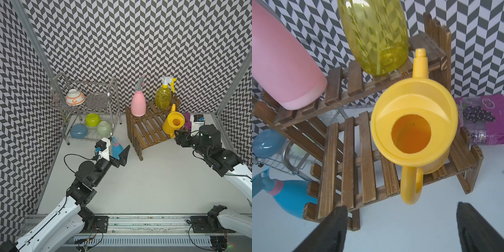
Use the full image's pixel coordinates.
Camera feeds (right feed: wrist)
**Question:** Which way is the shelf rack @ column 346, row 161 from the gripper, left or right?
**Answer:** left

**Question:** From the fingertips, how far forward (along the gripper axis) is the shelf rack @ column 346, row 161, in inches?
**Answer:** 7.0 inches

